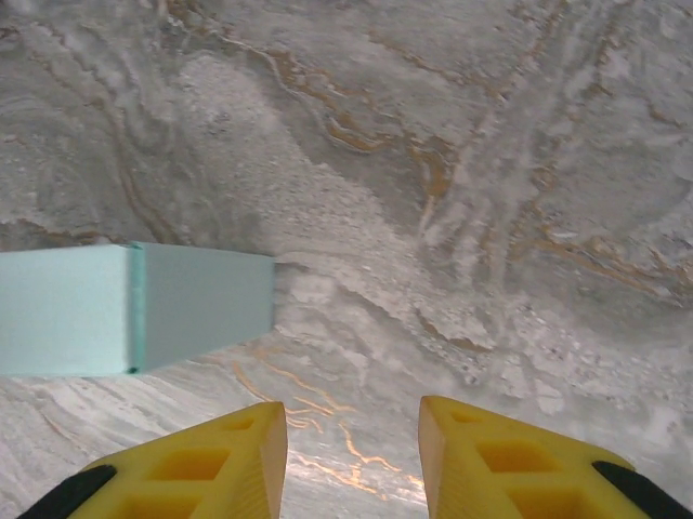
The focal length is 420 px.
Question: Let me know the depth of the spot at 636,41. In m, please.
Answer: Approx. 0.189 m.

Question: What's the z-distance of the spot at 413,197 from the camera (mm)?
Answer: Approx. 211 mm.

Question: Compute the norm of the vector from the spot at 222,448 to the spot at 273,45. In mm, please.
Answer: Approx. 219 mm.

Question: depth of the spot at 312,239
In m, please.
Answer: Approx. 0.223 m.

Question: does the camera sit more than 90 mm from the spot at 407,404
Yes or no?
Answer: Yes.

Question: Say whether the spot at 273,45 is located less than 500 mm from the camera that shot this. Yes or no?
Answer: Yes.

